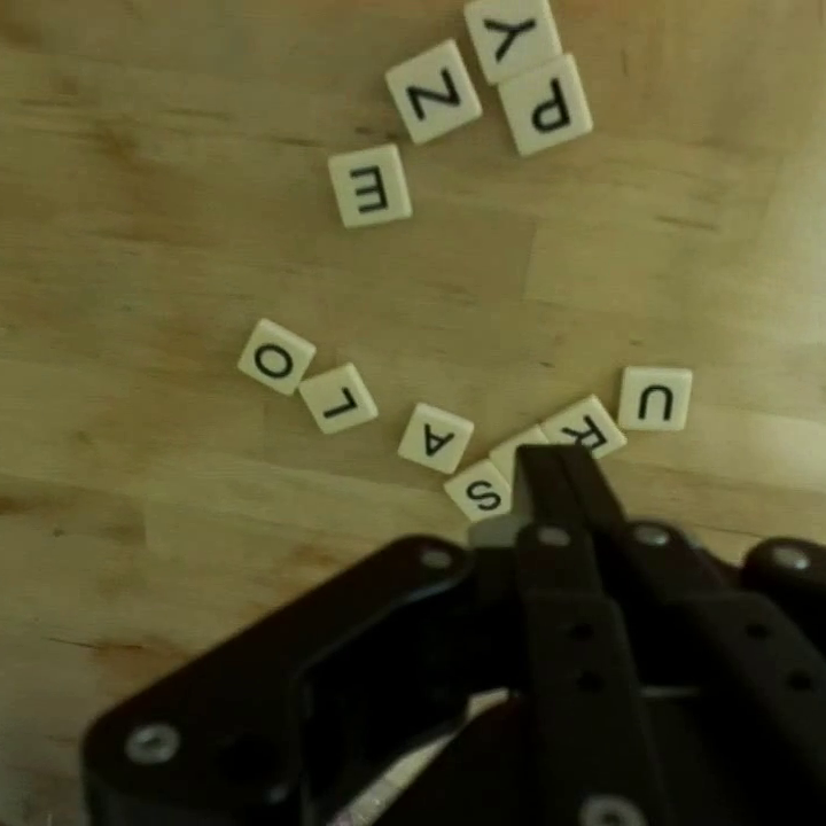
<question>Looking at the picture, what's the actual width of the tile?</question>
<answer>1.9 centimetres.</answer>
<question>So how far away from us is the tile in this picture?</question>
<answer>25.8 centimetres.</answer>
